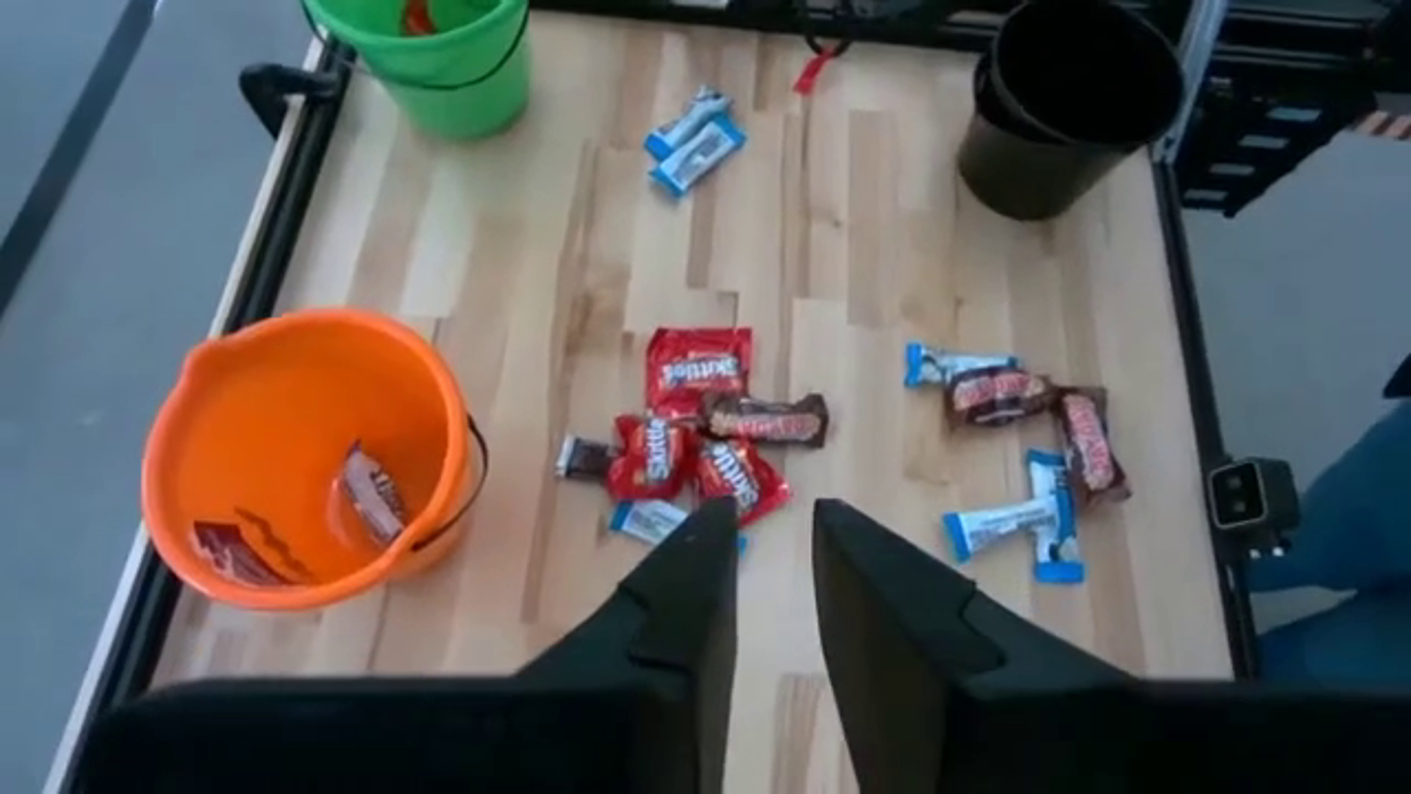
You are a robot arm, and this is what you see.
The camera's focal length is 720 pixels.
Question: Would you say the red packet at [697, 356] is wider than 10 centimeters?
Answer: Nope.

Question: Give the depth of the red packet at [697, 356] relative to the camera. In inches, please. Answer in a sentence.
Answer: From the lens, the red packet at [697, 356] is about 21.5 inches away.

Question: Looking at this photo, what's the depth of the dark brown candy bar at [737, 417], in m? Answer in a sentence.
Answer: Measured from the camera, the dark brown candy bar at [737, 417] is 0.518 meters away.

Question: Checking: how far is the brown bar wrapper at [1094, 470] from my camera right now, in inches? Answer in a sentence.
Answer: The estimated depth of the brown bar wrapper at [1094, 470] from the camera is 20.0 inches.

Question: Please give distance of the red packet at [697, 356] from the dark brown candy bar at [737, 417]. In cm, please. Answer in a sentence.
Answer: The direct distance between the red packet at [697, 356] and the dark brown candy bar at [737, 417] works out to 6.1 centimeters.

